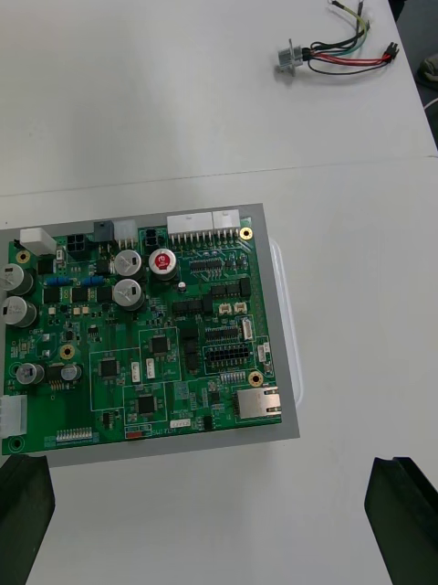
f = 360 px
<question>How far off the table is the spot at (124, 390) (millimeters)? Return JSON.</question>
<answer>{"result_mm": 133}</answer>
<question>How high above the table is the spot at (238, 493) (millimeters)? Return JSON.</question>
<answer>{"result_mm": 0}</answer>
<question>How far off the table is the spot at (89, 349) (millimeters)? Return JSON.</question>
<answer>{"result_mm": 135}</answer>
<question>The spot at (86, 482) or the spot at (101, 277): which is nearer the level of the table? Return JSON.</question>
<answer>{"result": "spot at (86, 482)"}</answer>
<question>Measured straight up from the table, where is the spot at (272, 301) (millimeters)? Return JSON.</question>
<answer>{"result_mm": 137}</answer>
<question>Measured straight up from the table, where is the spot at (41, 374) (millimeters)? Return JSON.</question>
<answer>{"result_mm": 139}</answer>
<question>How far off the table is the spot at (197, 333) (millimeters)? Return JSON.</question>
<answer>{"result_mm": 136}</answer>
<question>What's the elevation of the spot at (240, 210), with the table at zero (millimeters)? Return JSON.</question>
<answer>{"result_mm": 141}</answer>
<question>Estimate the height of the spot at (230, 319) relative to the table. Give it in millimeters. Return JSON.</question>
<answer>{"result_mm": 136}</answer>
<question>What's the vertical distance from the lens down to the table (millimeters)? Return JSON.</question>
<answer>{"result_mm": 370}</answer>
